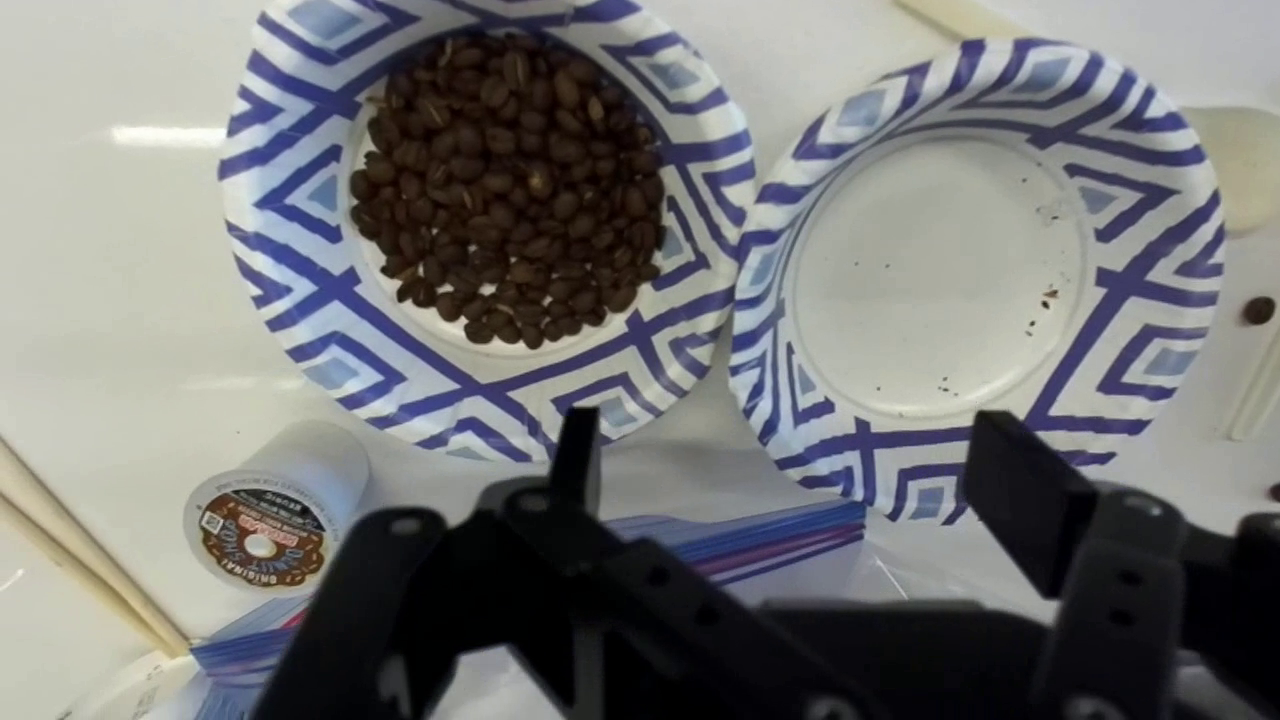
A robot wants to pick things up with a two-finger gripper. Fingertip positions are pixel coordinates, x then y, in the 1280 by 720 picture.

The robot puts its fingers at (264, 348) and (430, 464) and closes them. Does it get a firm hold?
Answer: No

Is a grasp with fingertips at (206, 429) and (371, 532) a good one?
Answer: Yes

